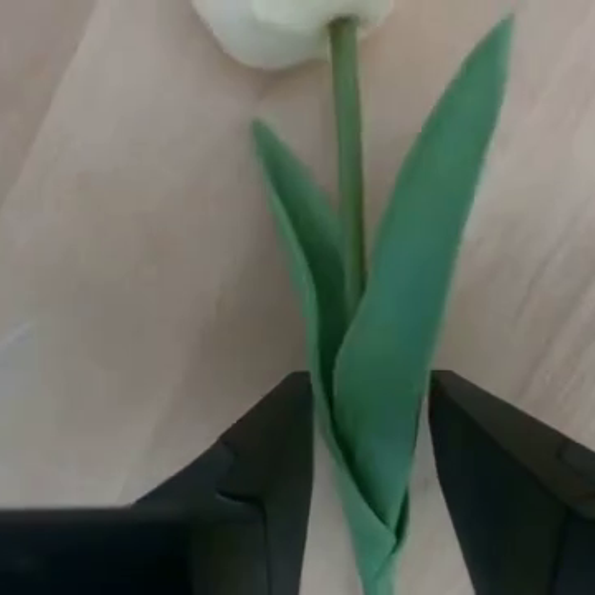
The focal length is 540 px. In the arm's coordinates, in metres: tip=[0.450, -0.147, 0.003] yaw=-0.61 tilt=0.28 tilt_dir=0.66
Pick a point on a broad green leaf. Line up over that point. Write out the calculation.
Broad green leaf: at (384, 364)
Going straight down, the gripper lands at: (371, 392)
Error right in the image: about -0.001 m
Error up in the image: about 0.010 m
Image right, in the arm's axes = (cos(yaw), sin(yaw)) = (cos(-0.61), sin(-0.61)) = (0.820, -0.573)
Image up, in the arm's axes = (-sin(yaw), cos(yaw)) = (0.573, 0.820)
Move = error right * image right + error up * image up = -0.001 * (0.820, -0.573) + 0.010 * (0.573, 0.820) = (0.005, 0.009) m
New position = tip + move = (0.450, -0.147) + (0.005, 0.009) = (0.455, -0.138) m
Length of the move = sqrt(0.005^2 + 0.009^2) = 0.010 m
Already lined up (within 0.02 m)? 0.010 < 0.02, so yes
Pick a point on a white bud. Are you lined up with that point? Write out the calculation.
White bud: at (270, 32)
Going straight down, the gripper lands at: (371, 392)
Error right in the image: about -0.020 m
Error up in the image: about 0.064 m
Image right, in the arm's axes = (cos(yaw), sin(yaw)) = (cos(-0.61), sin(-0.61)) = (0.820, -0.573)
Image up, in the arm's axes = (-sin(yaw), cos(yaw)) = (0.573, 0.820)
Move = error right * image right + error up * image up = -0.020 * (0.820, -0.573) + 0.064 * (0.573, 0.820) = (0.020, 0.064) m
New position = tip + move = (0.450, -0.147) + (0.020, 0.064) = (0.470, -0.083) m
Length of the move = sqrt(0.020^2 + 0.064^2) = 0.067 m
Lined up (within 0.02 m)? 0.067 >= 0.02, so no
